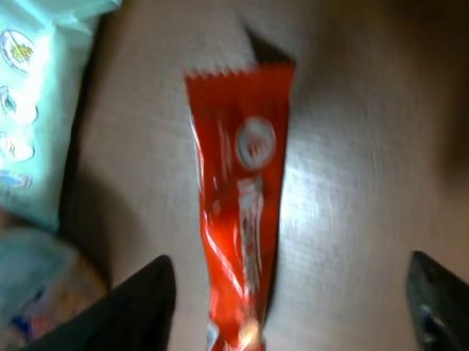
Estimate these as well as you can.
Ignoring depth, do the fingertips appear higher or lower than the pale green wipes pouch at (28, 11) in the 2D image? Lower.
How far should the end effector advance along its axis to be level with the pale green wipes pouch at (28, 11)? Approximately 1.0 inches.
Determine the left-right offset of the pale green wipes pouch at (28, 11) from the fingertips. 2.7 inches to the left.
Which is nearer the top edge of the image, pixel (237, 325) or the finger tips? The finger tips.
